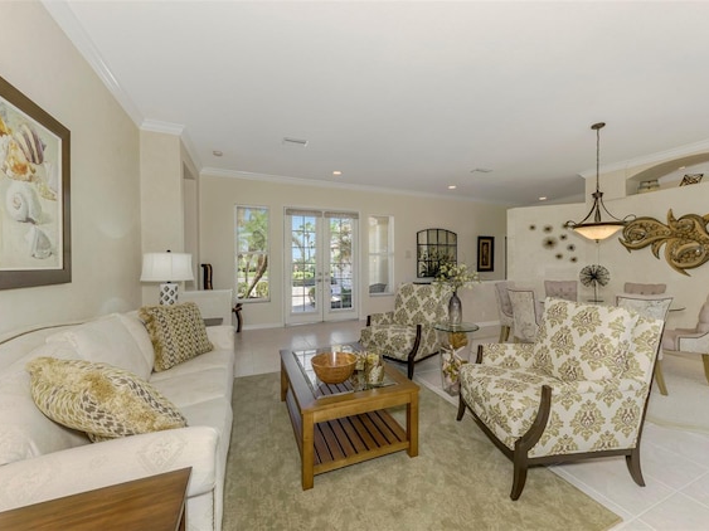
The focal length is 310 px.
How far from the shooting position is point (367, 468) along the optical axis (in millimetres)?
1854

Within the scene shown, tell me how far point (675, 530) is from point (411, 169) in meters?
4.68

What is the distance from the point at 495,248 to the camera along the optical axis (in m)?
7.69

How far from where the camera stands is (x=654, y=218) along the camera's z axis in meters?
4.31

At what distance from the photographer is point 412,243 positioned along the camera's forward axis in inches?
265

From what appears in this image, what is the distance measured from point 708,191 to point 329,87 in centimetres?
509

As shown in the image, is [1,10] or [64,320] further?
[64,320]

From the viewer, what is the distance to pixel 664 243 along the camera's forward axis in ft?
13.8

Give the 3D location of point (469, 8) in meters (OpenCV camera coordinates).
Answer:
(0.68, -1.51, 1.76)

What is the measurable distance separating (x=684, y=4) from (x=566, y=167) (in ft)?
11.5

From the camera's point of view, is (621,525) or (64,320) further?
(64,320)

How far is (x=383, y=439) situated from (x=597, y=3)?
2912mm

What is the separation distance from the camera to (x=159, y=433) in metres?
1.11

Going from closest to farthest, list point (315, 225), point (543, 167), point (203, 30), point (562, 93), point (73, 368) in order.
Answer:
point (73, 368) < point (203, 30) < point (562, 93) < point (543, 167) < point (315, 225)

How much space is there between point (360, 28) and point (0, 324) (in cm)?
252

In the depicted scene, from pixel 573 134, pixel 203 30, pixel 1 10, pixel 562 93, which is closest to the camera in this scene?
pixel 1 10

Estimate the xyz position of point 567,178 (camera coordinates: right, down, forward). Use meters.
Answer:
(3.94, -1.61, 5.39)

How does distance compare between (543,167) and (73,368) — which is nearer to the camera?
(73,368)

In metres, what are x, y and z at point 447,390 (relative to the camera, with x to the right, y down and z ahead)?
(0.90, 1.19, 2.85)

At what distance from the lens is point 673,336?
281 cm

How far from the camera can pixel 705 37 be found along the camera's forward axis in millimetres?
1898

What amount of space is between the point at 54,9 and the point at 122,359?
2087mm

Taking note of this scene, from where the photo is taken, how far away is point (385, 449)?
1.90 metres
